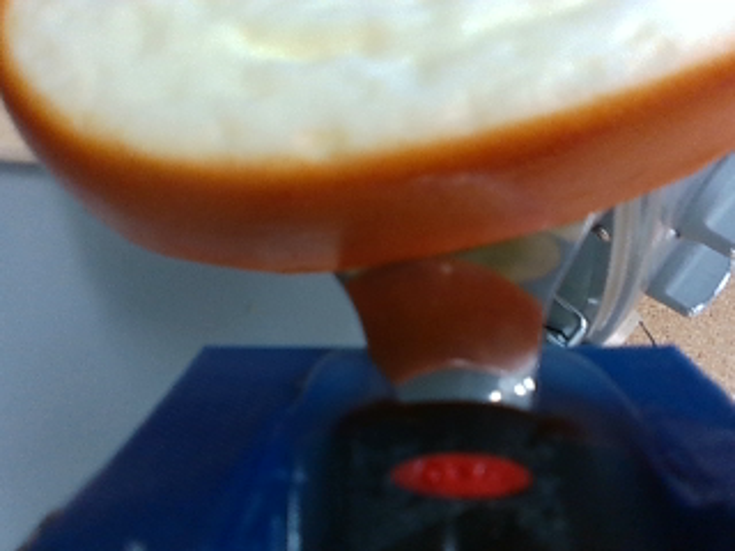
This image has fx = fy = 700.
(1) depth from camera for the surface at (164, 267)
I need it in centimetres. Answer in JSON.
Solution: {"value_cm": 16.8}
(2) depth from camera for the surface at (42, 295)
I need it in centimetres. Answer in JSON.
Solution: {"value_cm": 16.8}
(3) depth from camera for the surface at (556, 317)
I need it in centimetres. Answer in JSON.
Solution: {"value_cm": 28.1}
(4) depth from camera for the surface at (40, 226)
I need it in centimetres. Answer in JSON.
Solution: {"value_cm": 17.3}
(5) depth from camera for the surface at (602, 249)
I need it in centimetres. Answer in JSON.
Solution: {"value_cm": 22.6}
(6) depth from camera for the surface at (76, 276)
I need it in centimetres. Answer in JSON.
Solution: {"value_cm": 16.9}
